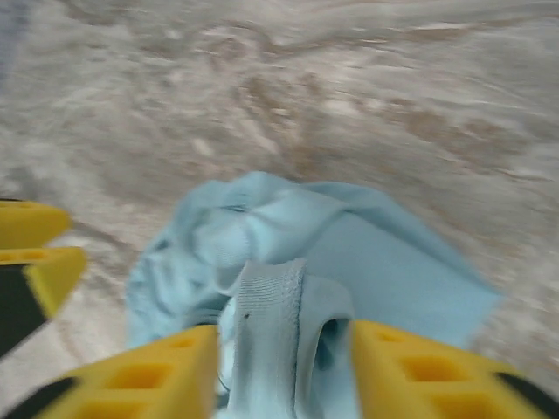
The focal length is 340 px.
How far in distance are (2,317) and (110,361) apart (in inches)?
5.68

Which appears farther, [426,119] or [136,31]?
[136,31]

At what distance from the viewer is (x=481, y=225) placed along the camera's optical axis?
0.26 meters

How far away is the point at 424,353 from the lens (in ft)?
0.23

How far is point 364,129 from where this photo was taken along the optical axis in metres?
0.32

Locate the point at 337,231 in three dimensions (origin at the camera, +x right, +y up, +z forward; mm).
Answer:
(42, -16, 251)

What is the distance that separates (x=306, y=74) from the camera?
1.158 ft

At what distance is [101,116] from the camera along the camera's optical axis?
450 millimetres

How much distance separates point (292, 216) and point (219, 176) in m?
0.14

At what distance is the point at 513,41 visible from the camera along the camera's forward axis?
287 millimetres

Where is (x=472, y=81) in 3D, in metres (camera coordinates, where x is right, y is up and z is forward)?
(0.165, 0.111, 0.291)

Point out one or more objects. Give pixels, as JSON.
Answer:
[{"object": "ribbed band", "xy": [266, 305]}]

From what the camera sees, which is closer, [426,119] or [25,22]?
[426,119]

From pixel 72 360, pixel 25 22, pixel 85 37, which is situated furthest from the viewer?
pixel 25 22

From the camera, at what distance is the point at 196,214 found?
31.7 centimetres

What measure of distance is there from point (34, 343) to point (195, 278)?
0.851 feet

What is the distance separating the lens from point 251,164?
0.35 metres

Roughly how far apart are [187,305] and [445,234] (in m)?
0.22
